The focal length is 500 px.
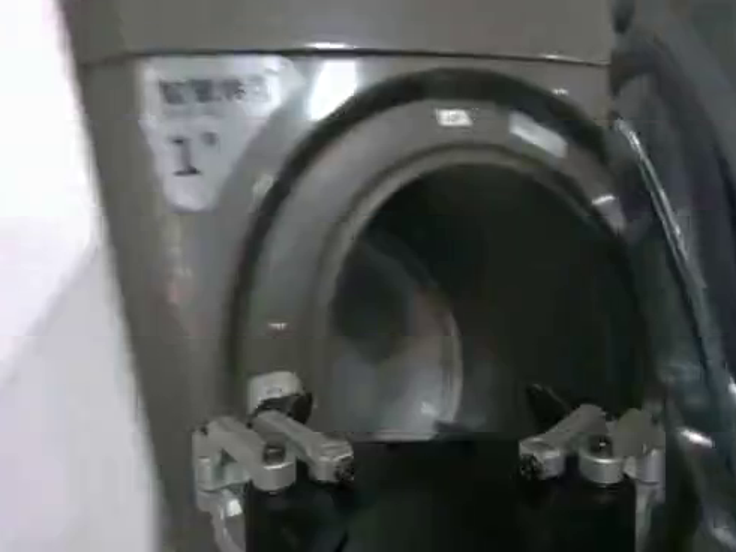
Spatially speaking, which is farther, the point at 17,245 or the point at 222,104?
the point at 17,245

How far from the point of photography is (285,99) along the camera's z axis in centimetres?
44.4

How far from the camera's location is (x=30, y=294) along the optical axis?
974 mm

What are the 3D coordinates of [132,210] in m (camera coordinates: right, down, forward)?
(-0.182, -0.050, 0.397)

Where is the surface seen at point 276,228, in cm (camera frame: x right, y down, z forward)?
(-7.6, -4.0, 42.6)

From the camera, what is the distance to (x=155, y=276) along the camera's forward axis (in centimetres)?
39.4

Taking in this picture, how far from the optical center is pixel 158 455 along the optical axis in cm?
40.6

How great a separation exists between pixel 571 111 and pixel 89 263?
0.93 meters

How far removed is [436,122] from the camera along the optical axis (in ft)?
1.57

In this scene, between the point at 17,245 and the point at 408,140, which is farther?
the point at 17,245

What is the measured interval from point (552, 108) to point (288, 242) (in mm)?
318

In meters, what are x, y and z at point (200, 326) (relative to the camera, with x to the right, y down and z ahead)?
(-0.130, 0.039, 0.395)

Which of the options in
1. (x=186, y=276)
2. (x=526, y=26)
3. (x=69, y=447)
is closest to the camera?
(x=186, y=276)

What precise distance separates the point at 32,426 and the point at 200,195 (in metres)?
0.79

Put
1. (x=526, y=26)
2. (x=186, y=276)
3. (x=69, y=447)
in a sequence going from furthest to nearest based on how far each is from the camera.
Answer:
(x=69, y=447) > (x=526, y=26) > (x=186, y=276)

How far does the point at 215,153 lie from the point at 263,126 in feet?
0.16

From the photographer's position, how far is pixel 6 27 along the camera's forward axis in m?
1.04

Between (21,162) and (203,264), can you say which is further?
(21,162)

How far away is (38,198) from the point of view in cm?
100.7

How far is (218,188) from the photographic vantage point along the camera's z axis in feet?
1.36

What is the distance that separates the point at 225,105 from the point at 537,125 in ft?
1.02

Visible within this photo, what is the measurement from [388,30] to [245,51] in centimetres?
14.8

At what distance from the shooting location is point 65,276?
1001mm
